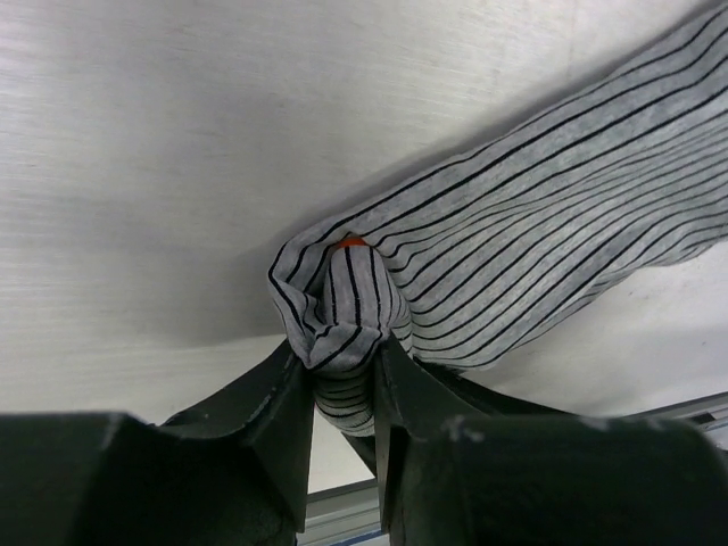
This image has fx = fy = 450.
As far as I can tell, pixel (91, 81) is 3.3 inches from the camera.
Measured from the camera, pixel (610, 286) is 6.8 inches away.
Seen from the camera, of pixel (423, 134) and pixel (529, 304) the further one is pixel (529, 304).
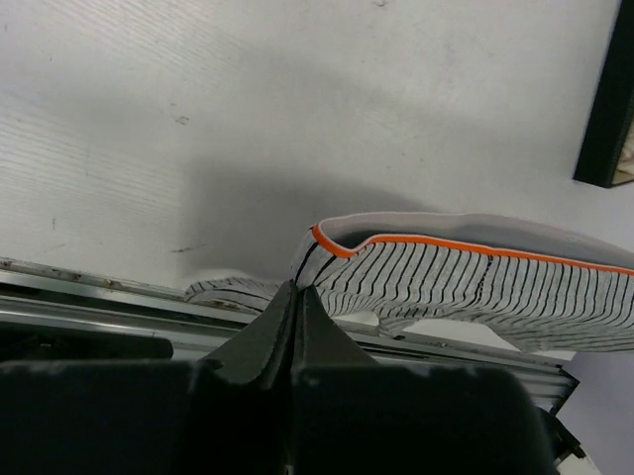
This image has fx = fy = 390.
As far as I can tell, pixel (248, 171) is 12.8 inches from the camera.
Measured from the camera, pixel (550, 82) is 17.0 inches away.
Seen from the camera, of pixel (414, 97) and pixel (570, 161) the further one is pixel (570, 161).
